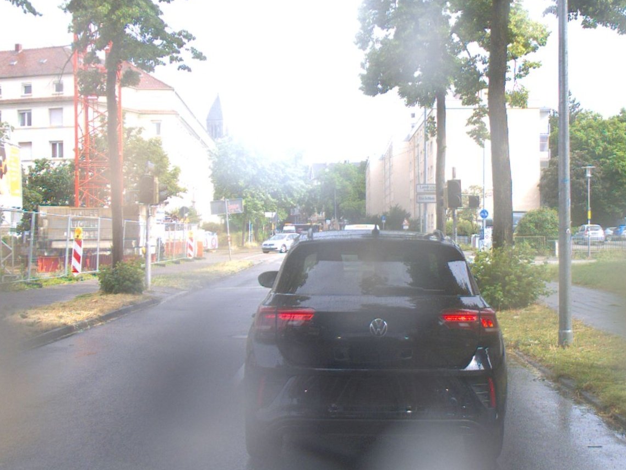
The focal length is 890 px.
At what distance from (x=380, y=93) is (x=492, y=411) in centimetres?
2671

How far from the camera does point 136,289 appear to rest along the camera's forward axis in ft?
71.1

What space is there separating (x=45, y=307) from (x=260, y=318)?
13.6 metres

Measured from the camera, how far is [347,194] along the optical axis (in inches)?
1376

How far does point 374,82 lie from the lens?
31.2 meters

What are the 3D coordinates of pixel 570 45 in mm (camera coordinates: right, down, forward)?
(3487, -2447, 11857)

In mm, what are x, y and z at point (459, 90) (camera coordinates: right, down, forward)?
(5025, -4714, 30219)

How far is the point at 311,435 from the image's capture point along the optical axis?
5.43m

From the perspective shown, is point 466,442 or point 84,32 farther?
point 84,32

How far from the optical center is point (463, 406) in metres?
5.36

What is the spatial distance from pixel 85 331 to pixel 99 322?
131 centimetres

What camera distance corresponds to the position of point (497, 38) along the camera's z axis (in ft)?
57.2

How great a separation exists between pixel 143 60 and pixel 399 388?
14919 mm

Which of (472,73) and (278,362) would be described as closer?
(278,362)

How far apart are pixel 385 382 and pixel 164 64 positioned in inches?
655

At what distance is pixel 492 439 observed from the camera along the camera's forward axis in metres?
5.45

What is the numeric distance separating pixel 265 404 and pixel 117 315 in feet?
43.3

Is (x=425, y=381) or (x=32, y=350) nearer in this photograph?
(x=425, y=381)

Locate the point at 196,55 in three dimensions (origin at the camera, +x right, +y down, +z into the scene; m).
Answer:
(-2.37, -3.49, 18.43)

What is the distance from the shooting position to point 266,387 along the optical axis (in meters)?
5.50

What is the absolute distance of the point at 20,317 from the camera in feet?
51.9

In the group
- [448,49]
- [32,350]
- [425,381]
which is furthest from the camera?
[448,49]

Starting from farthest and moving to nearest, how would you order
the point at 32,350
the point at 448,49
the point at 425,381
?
the point at 448,49 > the point at 32,350 > the point at 425,381
